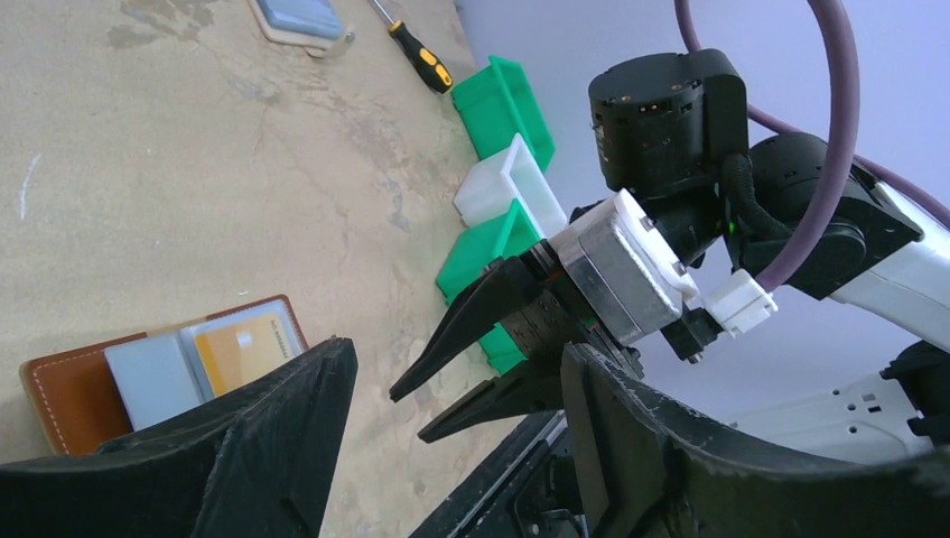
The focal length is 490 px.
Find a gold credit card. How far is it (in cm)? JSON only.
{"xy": [245, 348], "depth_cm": 27.8}
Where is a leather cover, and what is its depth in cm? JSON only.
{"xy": [67, 378], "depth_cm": 20.2}
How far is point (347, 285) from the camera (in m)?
0.389
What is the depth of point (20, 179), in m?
0.227
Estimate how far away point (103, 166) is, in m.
0.259
